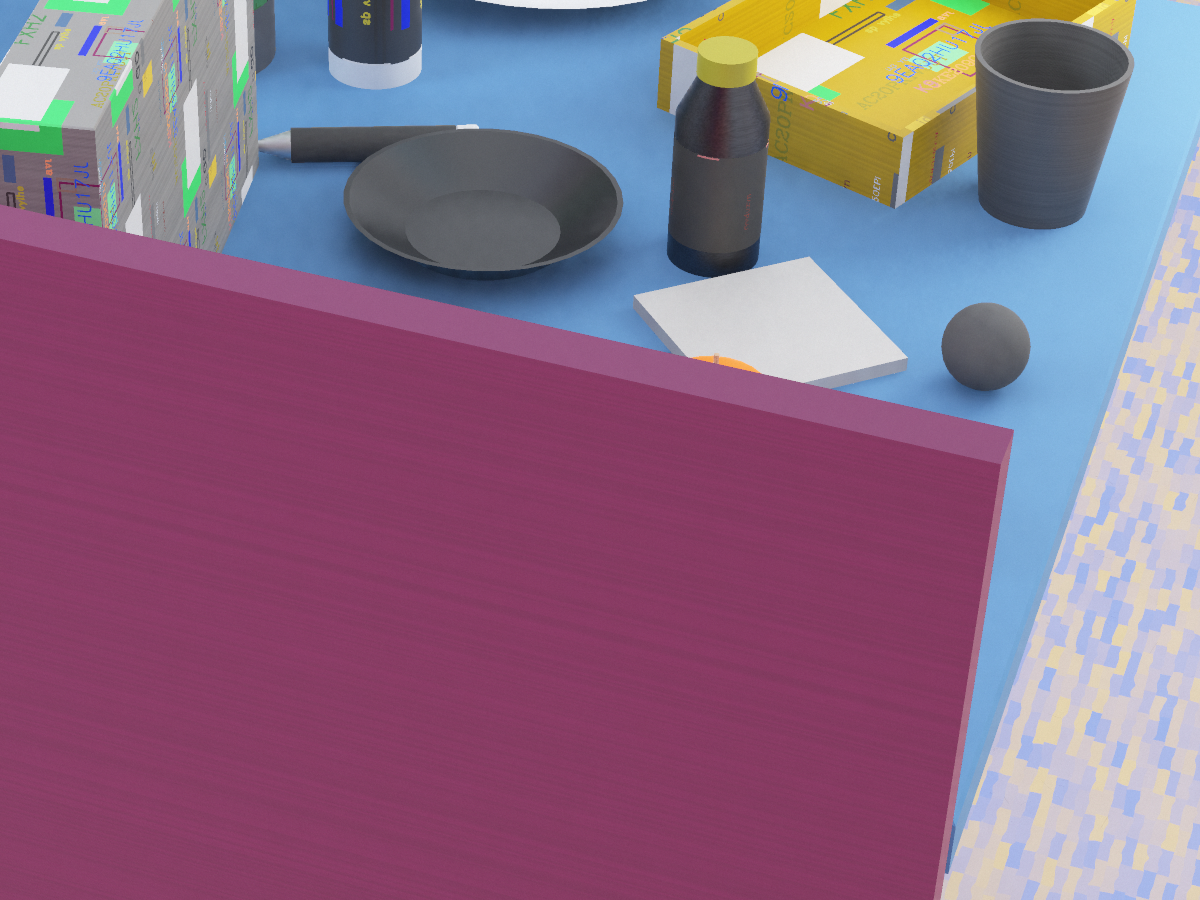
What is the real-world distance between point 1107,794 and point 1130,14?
0.671 metres

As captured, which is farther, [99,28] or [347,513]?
[99,28]

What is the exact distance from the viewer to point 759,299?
1.396 m

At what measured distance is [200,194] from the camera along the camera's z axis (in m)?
1.361

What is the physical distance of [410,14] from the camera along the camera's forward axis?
155.7cm

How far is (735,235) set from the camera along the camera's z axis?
141.2 centimetres

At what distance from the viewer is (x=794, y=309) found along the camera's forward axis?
4.560 feet

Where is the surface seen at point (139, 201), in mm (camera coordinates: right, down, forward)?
(-205, -111, 1238)

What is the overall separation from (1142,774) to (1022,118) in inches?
31.03

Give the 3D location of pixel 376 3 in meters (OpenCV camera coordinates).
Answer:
(-0.124, -0.248, 1.542)

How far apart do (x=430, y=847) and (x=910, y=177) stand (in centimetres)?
58.4

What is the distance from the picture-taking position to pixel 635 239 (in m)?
1.453

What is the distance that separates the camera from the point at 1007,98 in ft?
4.695

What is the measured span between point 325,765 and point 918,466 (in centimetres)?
28.2

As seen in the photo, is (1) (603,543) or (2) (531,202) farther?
(2) (531,202)

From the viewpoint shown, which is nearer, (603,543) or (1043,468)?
(603,543)

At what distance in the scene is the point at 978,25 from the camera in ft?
5.454
